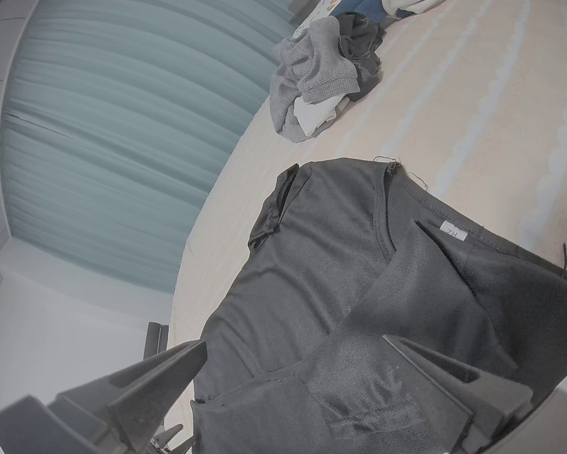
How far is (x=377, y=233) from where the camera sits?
0.520 ft

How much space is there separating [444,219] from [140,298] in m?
2.856

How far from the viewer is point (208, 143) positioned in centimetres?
141.5

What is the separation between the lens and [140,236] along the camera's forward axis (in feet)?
5.630

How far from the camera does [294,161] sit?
355 mm

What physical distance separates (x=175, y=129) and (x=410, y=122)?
1606 millimetres

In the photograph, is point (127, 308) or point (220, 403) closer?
point (220, 403)

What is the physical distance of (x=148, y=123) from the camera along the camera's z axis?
1.189m

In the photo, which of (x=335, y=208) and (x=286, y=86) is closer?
(x=335, y=208)

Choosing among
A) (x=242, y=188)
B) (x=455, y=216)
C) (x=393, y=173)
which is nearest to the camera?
(x=455, y=216)

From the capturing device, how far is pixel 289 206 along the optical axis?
0.285 meters

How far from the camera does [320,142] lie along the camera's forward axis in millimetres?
307

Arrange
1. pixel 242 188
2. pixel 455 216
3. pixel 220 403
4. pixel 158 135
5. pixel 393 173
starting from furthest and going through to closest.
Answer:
1. pixel 158 135
2. pixel 242 188
3. pixel 220 403
4. pixel 393 173
5. pixel 455 216

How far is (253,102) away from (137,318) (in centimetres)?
261.9

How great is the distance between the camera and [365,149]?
8.43 inches

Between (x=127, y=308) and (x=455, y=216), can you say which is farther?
(x=127, y=308)

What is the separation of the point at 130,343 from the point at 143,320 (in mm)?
331

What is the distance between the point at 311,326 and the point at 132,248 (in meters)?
2.333

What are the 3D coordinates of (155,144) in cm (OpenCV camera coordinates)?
(-101.1, -67.5, 129.3)

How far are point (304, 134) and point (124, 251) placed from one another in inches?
92.35

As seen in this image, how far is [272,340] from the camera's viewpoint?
21.6 cm

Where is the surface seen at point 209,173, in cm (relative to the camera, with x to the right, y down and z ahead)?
(-63.4, -46.7, 155.8)

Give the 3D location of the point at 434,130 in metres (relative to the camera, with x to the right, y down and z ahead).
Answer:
(0.145, -0.096, 0.144)
